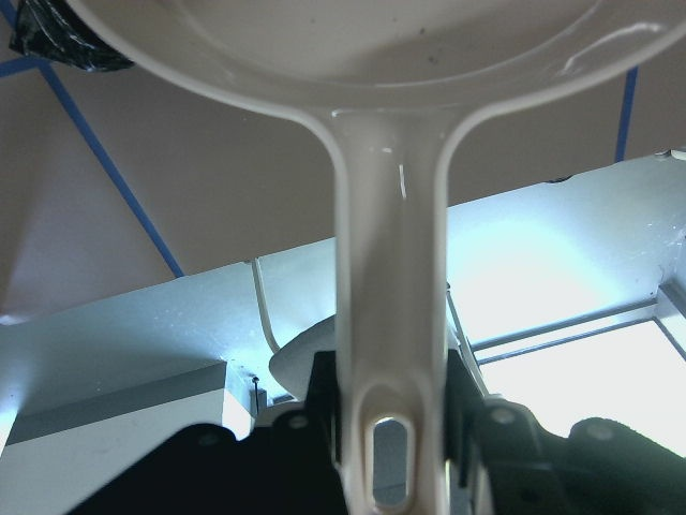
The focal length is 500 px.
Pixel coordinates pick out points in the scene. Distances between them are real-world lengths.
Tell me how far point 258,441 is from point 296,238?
0.426 metres

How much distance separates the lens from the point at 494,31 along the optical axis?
17.2 cm

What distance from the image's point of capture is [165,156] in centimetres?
44.0

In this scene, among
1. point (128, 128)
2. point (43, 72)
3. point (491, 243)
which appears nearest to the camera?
point (43, 72)

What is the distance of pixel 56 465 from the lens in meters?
1.788

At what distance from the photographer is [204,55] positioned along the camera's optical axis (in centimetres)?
16.5

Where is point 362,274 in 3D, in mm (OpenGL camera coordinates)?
(3, -5, -137)

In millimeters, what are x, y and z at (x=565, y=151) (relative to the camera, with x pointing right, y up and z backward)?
(210, 102, -492)

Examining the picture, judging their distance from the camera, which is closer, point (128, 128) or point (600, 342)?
point (128, 128)

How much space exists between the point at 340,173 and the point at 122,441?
1.958 m

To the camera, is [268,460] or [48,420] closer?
[268,460]

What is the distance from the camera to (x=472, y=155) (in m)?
0.481

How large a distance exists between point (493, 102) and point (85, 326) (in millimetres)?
1764

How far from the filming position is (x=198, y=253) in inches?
20.40

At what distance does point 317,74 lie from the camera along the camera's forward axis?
0.178 metres

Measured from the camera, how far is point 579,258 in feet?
6.009

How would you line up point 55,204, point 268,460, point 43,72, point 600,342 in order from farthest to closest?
point 600,342, point 55,204, point 43,72, point 268,460

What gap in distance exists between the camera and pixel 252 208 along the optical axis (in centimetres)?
49.0

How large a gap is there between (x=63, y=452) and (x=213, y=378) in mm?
597

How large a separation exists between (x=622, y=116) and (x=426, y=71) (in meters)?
0.385

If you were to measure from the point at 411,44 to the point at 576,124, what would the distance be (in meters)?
0.358

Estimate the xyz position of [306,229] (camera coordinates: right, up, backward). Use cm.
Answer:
(-4.7, 2.8, -51.5)

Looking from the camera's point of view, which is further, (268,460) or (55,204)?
(55,204)
